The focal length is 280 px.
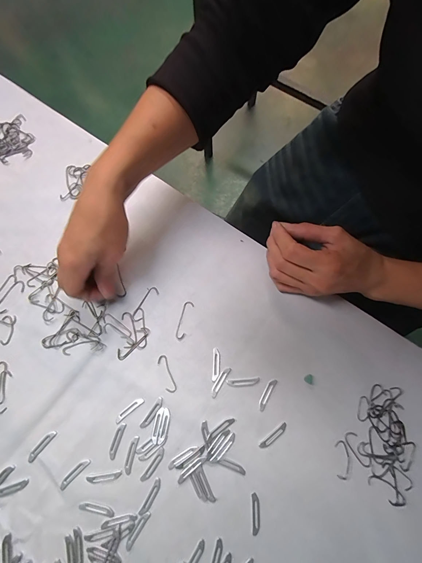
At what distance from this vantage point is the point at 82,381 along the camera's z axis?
0.300 metres

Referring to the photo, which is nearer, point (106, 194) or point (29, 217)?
point (106, 194)

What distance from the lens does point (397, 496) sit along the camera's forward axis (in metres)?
0.256

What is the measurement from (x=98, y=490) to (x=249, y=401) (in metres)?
0.170

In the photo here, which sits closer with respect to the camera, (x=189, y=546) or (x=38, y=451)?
(x=189, y=546)

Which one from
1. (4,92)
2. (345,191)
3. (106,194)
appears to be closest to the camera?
(106,194)

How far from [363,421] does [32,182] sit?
484 millimetres

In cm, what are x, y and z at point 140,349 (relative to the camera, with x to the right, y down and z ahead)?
(-7.7, 7.5, 30.6)

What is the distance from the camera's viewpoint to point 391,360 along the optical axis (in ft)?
0.957

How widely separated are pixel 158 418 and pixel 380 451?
220 millimetres

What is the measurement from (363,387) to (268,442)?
0.369ft

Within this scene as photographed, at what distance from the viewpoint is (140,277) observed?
1.081 ft

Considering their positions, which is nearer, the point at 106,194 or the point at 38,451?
the point at 106,194

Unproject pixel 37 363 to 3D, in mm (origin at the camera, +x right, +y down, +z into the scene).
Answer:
(-192, 91, 307)

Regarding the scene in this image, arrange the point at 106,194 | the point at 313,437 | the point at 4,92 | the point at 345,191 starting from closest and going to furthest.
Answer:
the point at 106,194, the point at 313,437, the point at 345,191, the point at 4,92

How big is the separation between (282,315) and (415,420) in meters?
0.162

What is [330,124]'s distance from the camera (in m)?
0.380

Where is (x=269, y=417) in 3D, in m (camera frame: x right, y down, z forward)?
(0.060, 0.138, 0.282)

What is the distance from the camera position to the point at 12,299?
32.7cm

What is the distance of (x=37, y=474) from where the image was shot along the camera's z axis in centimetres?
27.5

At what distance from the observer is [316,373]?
29.1 cm

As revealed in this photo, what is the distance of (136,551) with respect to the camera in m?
0.255

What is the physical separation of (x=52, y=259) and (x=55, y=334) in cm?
9.2
